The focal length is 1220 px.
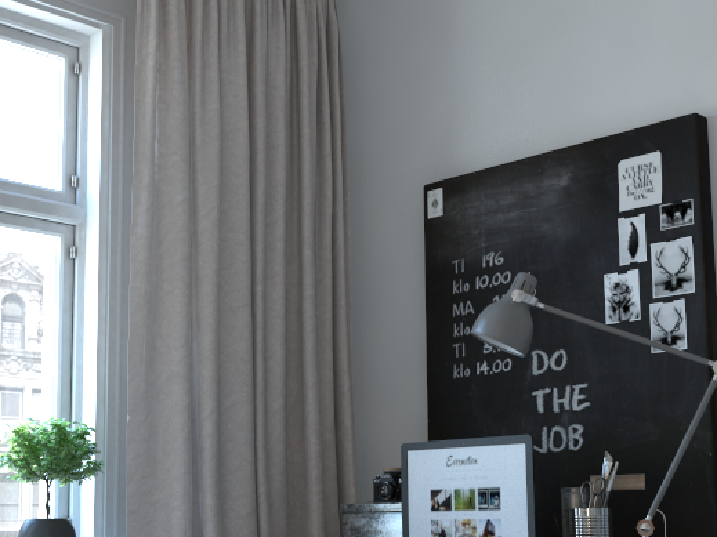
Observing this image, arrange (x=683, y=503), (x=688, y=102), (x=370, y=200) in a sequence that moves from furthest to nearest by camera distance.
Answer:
(x=370, y=200), (x=688, y=102), (x=683, y=503)

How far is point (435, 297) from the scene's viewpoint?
12.4ft

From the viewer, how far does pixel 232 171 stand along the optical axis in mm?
3721

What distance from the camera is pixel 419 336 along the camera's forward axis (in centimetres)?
388

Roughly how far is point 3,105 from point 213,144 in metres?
0.62

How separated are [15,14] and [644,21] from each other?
1804 mm

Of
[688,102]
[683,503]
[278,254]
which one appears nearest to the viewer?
[683,503]

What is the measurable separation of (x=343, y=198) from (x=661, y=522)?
5.01 feet

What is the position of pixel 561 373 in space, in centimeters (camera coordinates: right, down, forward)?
(57, 29, 341)

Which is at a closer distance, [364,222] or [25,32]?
[25,32]

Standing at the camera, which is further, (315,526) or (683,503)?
(315,526)

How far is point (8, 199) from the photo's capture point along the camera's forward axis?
3511 mm

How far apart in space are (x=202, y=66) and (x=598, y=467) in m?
1.64

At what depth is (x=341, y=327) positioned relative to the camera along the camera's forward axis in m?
3.92

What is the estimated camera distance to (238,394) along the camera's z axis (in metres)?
3.58

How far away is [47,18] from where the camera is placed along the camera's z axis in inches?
145

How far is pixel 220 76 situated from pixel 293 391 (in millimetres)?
993

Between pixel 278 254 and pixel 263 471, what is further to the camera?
pixel 278 254

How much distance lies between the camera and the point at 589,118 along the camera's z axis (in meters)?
3.55

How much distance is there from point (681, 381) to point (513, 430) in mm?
550

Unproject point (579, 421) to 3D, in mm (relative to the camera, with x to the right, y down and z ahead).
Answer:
(606, 421, 3348)

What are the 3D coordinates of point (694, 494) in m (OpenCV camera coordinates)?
(0.85, 0.57, 3.07)

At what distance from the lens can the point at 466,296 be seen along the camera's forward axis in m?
3.70
